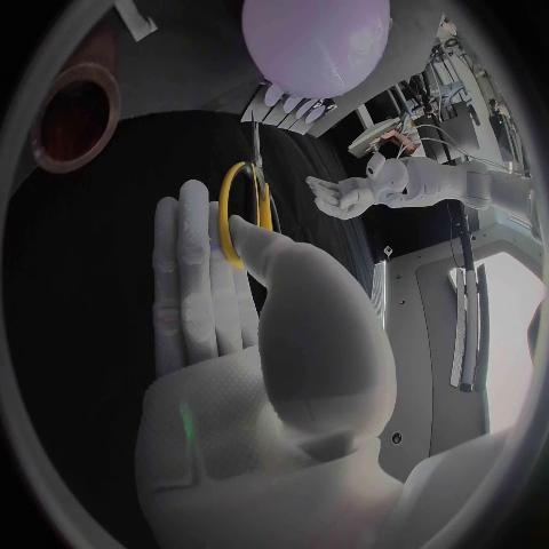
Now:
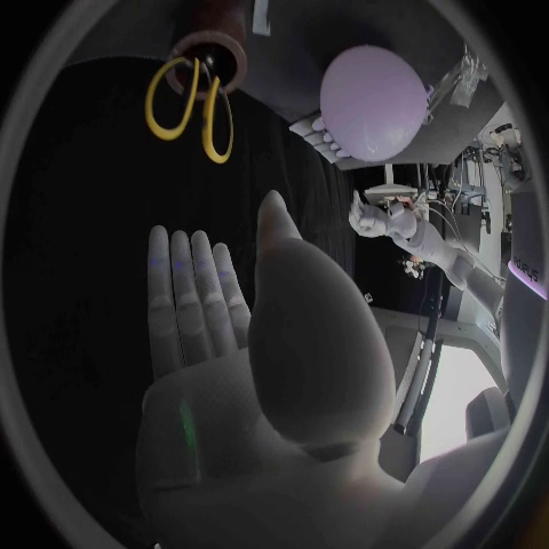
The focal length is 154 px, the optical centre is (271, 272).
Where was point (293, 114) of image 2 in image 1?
[238, 102]
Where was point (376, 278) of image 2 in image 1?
[389, 227]
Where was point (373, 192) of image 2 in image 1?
[357, 144]
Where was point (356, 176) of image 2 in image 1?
[334, 136]
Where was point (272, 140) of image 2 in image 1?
[237, 147]
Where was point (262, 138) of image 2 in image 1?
[226, 151]
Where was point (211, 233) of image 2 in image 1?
hidden
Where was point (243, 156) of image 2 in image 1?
[211, 179]
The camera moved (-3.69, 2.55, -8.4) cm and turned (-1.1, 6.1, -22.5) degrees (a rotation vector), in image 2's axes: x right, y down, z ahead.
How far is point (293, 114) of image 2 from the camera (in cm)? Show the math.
Match in image 1: (238, 102)
Lens distortion: too large to triangulate
Depth by eye ≈ 32.8 cm
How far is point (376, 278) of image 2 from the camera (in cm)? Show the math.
Match in image 1: (389, 227)
Lens distortion: too large to triangulate
Depth by eye ≈ 256.6 cm
